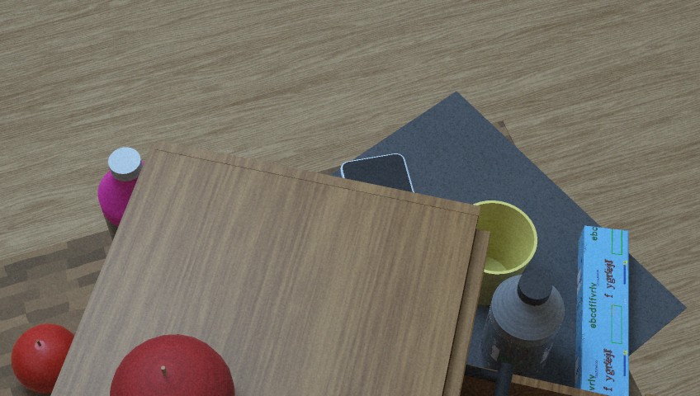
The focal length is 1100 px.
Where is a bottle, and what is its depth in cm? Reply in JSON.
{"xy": [522, 323], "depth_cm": 100.0}
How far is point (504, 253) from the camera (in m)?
1.15
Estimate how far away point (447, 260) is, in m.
0.78
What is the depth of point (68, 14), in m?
2.34
